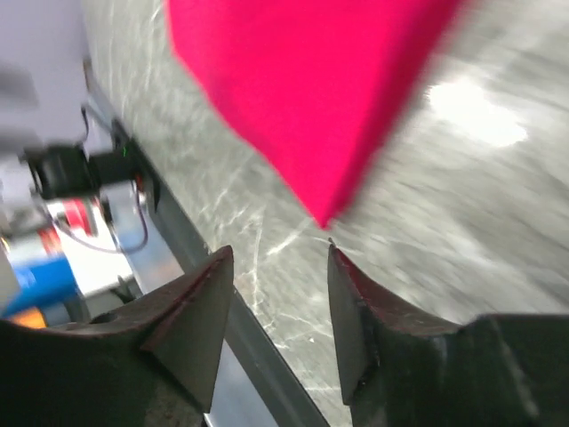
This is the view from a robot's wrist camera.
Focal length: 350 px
What's the range from the camera to point (228, 412), in centimeters? 57.9
Measure point (322, 302) to point (228, 412), straight line. Give it in centimeters. 42.5
point (552, 149) further from lens than point (36, 294)
(yes/no) No.
need distance point (511, 86) to point (36, 294)
Give it in centimeters. 301.5
